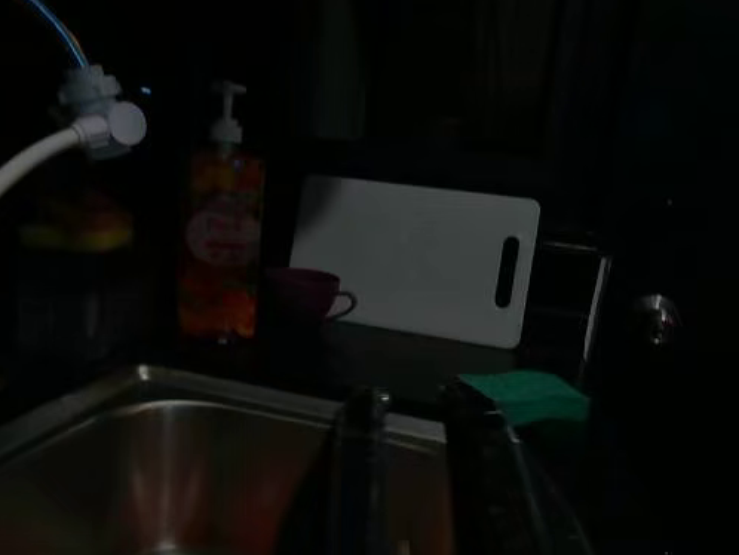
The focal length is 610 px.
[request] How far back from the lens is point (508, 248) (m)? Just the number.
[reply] 0.740
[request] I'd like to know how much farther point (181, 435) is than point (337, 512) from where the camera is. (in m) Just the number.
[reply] 0.471
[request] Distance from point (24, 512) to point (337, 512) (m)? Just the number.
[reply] 0.462
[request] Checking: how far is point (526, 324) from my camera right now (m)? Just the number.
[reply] 0.755
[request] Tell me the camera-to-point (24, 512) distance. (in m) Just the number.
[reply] 0.436
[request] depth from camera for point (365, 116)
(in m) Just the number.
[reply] 0.777
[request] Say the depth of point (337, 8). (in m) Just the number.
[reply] 0.719
